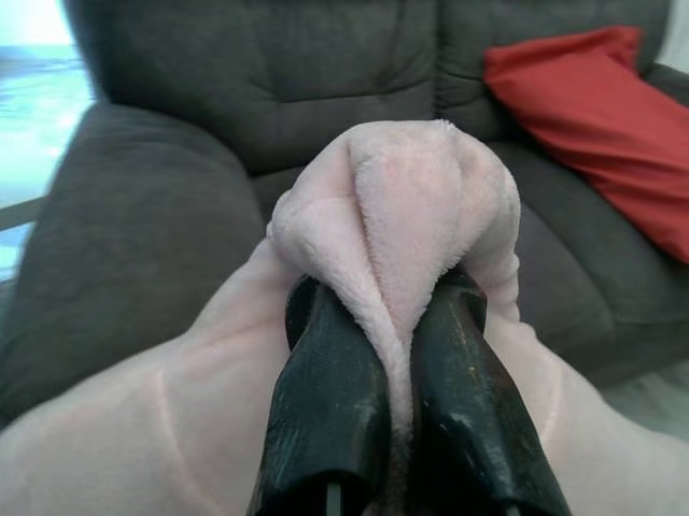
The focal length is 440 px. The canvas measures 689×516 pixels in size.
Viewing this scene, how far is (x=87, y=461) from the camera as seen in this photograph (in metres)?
0.108

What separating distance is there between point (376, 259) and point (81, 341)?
360mm

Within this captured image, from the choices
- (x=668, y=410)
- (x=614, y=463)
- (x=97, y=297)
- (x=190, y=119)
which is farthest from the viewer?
(x=668, y=410)

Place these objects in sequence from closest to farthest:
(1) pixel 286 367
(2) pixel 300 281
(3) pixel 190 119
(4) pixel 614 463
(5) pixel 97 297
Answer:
(1) pixel 286 367 < (2) pixel 300 281 < (4) pixel 614 463 < (5) pixel 97 297 < (3) pixel 190 119

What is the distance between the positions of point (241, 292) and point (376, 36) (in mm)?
861

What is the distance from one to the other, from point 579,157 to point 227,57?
685 millimetres

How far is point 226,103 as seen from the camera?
79.0cm

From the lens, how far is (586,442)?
0.115 metres

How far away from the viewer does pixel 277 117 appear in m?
0.824

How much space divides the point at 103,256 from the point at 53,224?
106mm

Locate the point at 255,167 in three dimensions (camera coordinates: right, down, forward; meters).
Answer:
(-0.176, -0.167, 0.844)

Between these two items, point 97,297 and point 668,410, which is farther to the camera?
point 668,410

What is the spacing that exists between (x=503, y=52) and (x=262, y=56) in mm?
519

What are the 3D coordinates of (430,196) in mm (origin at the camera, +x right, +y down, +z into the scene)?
(14, -10, 73)

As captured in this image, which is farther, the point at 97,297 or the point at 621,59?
the point at 621,59

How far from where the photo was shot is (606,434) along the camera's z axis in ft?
0.402

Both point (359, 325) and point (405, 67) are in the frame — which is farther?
point (405, 67)

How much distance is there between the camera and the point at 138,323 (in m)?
0.367

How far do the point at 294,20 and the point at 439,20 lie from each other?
318 mm

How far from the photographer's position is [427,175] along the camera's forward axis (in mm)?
76

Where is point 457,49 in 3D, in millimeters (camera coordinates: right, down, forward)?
(235, -436, 932)

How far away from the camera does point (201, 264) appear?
0.442 m

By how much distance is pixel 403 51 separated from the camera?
0.885 metres
